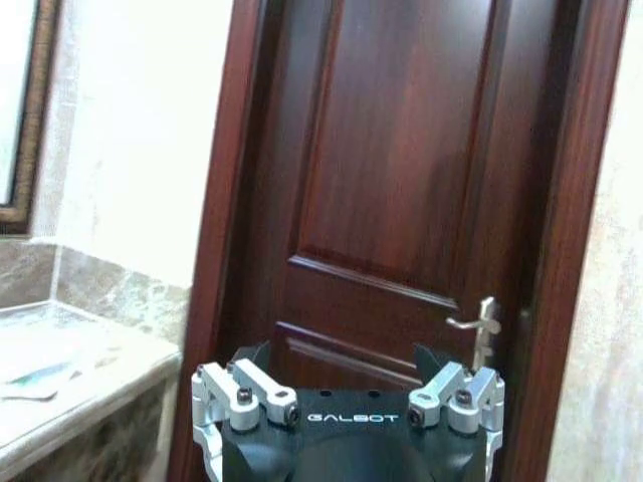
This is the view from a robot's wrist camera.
The depth of the spot at pixel (290, 46) is 857 millimeters.
The spot at pixel (319, 53) is at a depth of 850 millimeters.
From the lens, the spot at pixel (606, 270) is about 674 millimeters away.
